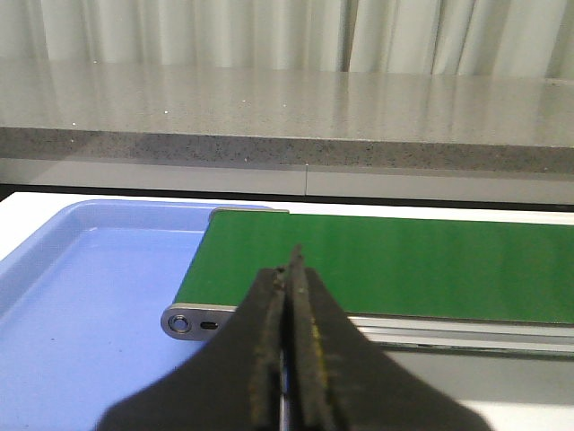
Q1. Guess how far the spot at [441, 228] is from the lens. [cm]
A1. 41.7

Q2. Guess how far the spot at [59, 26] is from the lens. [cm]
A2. 110.0

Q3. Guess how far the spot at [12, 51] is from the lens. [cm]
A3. 113.2

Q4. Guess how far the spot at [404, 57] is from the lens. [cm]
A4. 112.5

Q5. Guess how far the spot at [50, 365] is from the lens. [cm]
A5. 33.7

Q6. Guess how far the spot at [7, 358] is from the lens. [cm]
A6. 34.1

